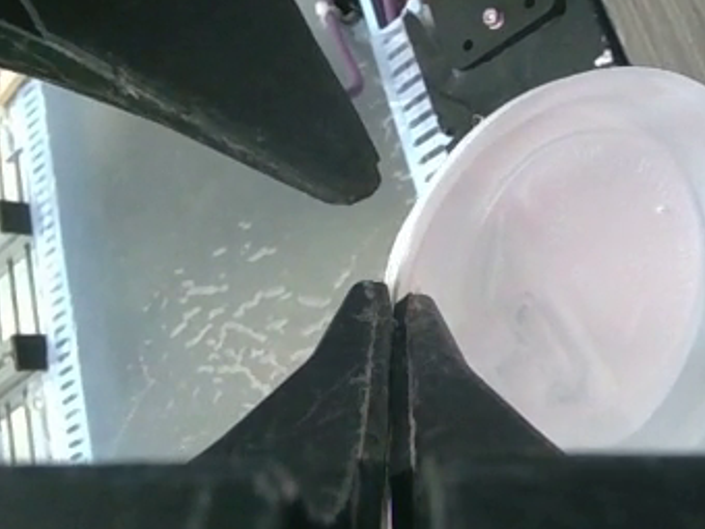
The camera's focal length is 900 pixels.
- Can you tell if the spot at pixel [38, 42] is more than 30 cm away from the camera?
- Nope.
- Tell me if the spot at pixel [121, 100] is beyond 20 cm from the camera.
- Nope.
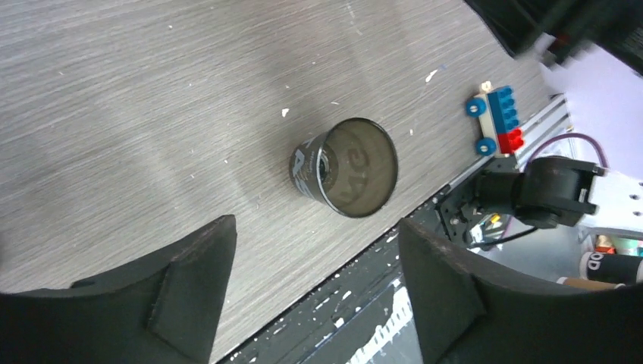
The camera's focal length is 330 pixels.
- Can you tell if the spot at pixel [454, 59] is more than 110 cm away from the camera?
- Nope.
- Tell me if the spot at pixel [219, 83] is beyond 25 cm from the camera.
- Yep.
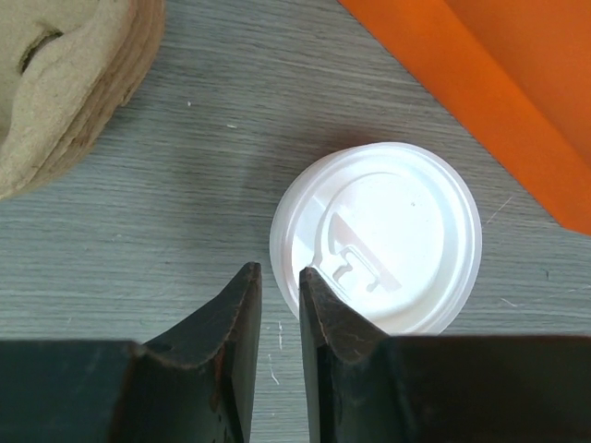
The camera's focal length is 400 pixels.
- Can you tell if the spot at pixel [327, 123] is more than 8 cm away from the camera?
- Yep.
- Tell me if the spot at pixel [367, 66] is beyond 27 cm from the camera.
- Nope.
